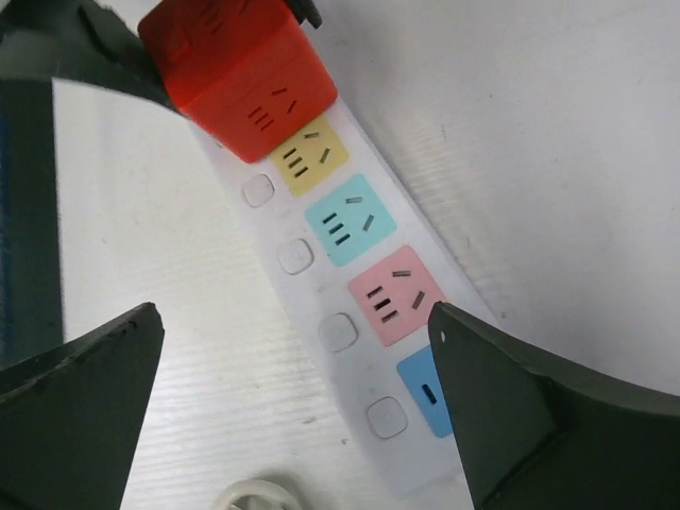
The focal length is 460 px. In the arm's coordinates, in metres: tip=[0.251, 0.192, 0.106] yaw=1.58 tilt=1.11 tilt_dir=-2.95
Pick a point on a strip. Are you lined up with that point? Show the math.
Strip: at (327, 267)
Going straight down, the gripper lands at: (347, 324)
Offset right in the picture ~ -0.009 m
Offset up in the picture ~ 0.026 m
Picture right, in the arm's axes = (cos(yaw), sin(yaw)) = (cos(1.58), sin(1.58)) = (-0.009, 1.000)
Picture up, in the arm's axes = (-sin(yaw), cos(yaw)) = (-1.000, -0.009)
Move = offset right * picture right + offset up * picture up = -0.009 * (-0.009, 1.000) + 0.026 * (-1.000, -0.009) = (-0.026, -0.009) m
New position = tip + move = (0.251, 0.192) + (-0.026, -0.009) = (0.225, 0.183) m
Length of the move = sqrt((-0.026)**2 + (-0.009)**2) = 0.028 m
Lined up (within 0.02 m)? 0.028 >= 0.02, so no
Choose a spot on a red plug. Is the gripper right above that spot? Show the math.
Red plug: at (237, 69)
Going straight down, the gripper lands at: (347, 324)
Offset right in the picture ~ -0.027 m
Offset up in the picture ~ 0.096 m
Picture right, in the arm's axes = (cos(yaw), sin(yaw)) = (cos(1.58), sin(1.58)) = (-0.009, 1.000)
Picture up, in the arm's axes = (-sin(yaw), cos(yaw)) = (-1.000, -0.009)
Move = offset right * picture right + offset up * picture up = -0.027 * (-0.009, 1.000) + 0.096 * (-1.000, -0.009) = (-0.096, -0.028) m
New position = tip + move = (0.251, 0.192) + (-0.096, -0.028) = (0.155, 0.164) m
Length of the move = sqrt((-0.096)**2 + (-0.028)**2) = 0.100 m
Lined up (within 0.02 m)? 0.100 >= 0.02, so no
